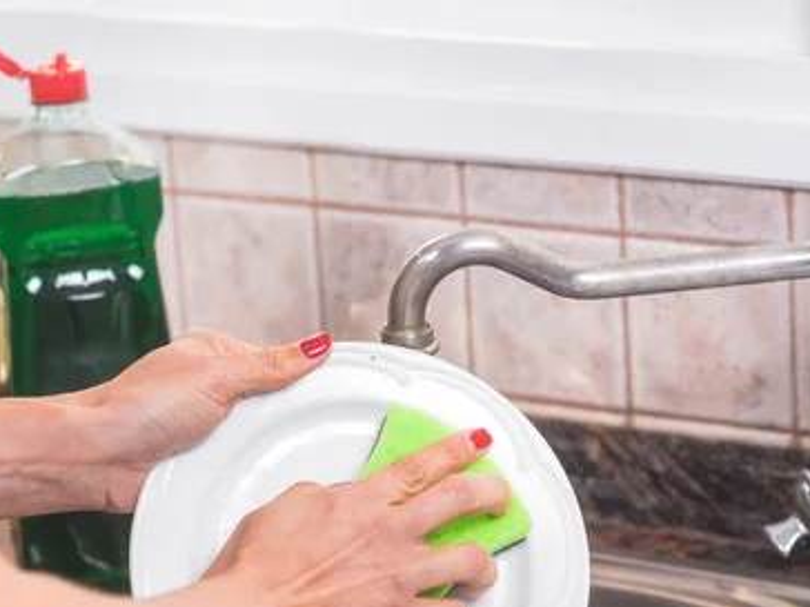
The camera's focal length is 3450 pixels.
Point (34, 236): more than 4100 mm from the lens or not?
No.
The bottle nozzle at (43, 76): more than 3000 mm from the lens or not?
No.
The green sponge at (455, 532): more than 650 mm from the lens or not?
Yes.
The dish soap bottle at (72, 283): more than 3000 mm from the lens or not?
No.
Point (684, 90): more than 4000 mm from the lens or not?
No.
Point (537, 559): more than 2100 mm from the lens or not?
No.
